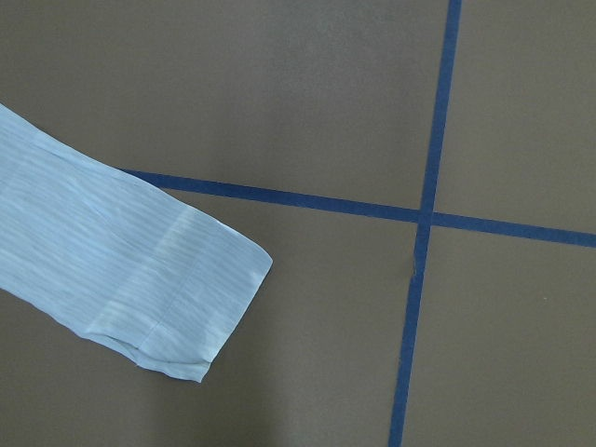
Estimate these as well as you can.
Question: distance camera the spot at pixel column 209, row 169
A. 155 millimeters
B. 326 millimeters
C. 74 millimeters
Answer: B

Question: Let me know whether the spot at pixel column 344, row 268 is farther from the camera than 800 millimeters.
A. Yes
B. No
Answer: B

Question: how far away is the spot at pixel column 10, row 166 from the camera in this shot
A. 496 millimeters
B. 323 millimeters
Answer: B

